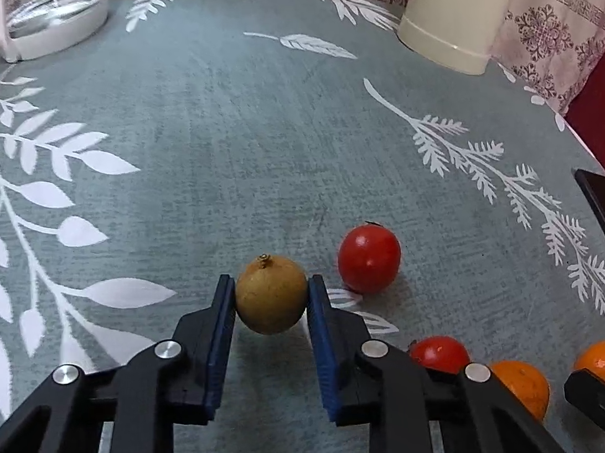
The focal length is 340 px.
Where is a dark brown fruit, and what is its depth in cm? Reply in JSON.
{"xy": [273, 286], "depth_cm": 10.9}
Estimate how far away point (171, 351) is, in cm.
7.6
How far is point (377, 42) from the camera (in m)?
0.340
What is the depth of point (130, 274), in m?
0.143
